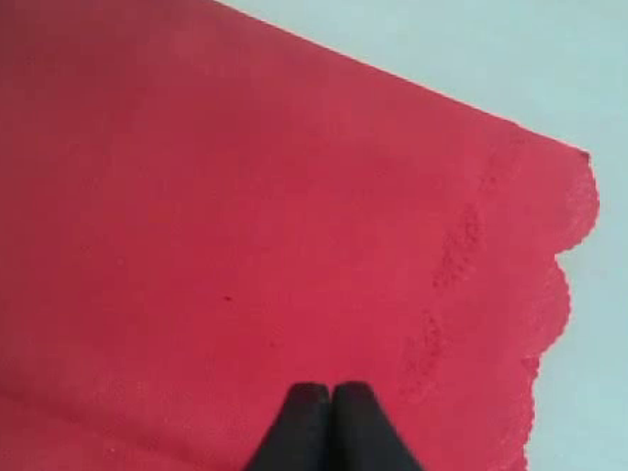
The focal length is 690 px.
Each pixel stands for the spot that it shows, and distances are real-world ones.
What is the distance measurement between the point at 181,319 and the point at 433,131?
0.345 feet

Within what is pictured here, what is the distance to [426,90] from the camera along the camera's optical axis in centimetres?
23.9

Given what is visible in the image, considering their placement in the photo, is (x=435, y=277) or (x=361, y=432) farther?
(x=435, y=277)

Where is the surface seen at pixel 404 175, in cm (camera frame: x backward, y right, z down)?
(-22.4, 2.9, -1.9)

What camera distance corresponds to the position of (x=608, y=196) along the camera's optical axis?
0.257 meters

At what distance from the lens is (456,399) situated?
0.658 ft

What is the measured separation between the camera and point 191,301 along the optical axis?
0.635 feet

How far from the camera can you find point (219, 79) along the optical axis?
22.0 cm

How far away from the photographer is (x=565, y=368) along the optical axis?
0.731 ft

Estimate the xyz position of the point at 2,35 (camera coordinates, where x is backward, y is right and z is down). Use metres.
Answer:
(-0.212, -0.093, -0.060)

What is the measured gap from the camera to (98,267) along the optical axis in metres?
0.192

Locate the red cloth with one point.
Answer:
[158,185]

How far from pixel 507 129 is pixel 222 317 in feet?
0.398

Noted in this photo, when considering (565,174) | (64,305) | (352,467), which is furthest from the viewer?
(565,174)

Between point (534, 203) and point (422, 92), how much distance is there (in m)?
0.053

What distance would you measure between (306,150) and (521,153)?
0.256 ft

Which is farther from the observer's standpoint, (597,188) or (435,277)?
(597,188)

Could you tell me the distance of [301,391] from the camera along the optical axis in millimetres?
111
